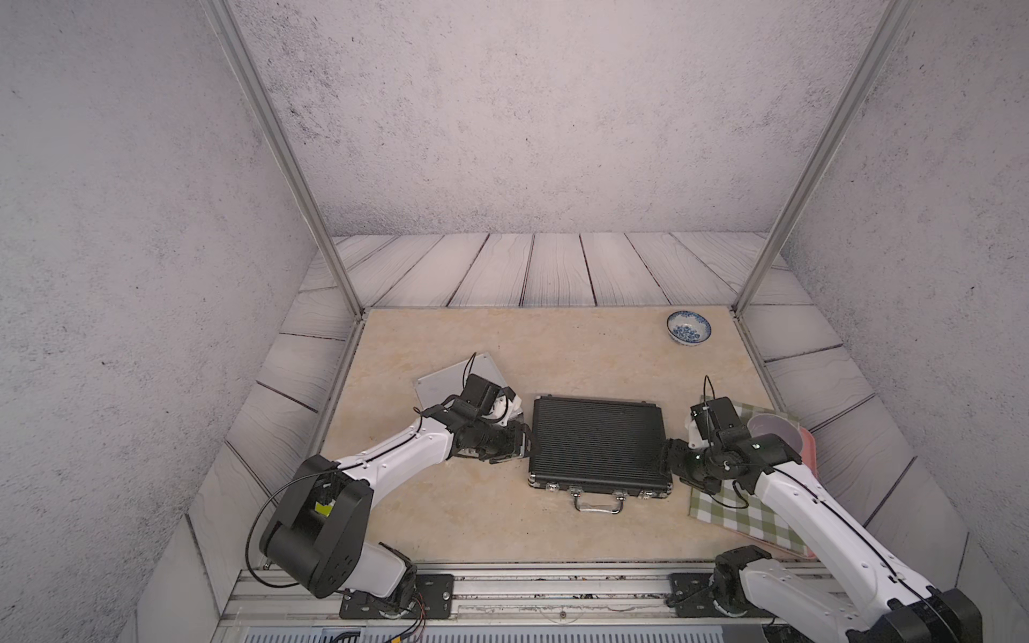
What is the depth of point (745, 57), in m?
0.777
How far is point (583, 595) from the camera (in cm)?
75.8
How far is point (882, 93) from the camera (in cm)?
76.2
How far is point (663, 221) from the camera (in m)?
1.049
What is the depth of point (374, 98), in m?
0.828
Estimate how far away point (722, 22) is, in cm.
73.5
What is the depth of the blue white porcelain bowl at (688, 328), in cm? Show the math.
Physical size ≈ 12.0 cm
Endpoints: (668, 318), (707, 338)
Size in pixels = √((707 − 668)² + (338 − 318)²) = 44 px
Focal length ≈ 400 px
Depth = focal length × physical size / size in pixels = 400 × 12.0 / 44 = 109.1 cm
